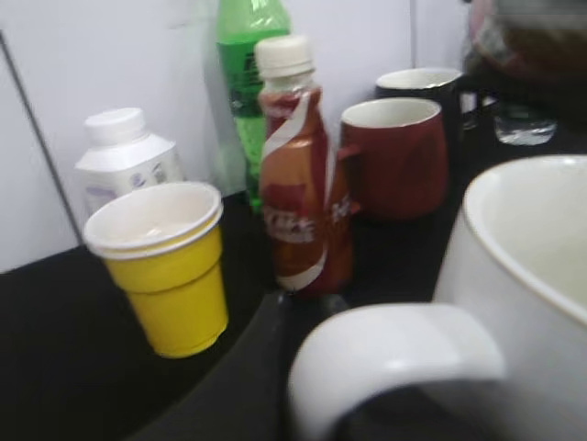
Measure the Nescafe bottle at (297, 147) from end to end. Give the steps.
True size ≈ 15.3 cm
Endpoints: (281, 37), (320, 294)
Size in the image = √((320 - 281)² + (294 - 37)²) = 260 px
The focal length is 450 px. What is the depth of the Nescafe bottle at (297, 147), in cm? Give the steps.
Depth = focal length × true size / size in the image = 450 × 15.3 / 260 = 26.5 cm
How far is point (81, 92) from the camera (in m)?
0.35
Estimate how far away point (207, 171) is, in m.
0.43
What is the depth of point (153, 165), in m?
0.30
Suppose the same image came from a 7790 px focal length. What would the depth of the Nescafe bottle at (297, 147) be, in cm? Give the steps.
Depth = focal length × true size / size in the image = 7790 × 15.3 / 260 = 458.4 cm
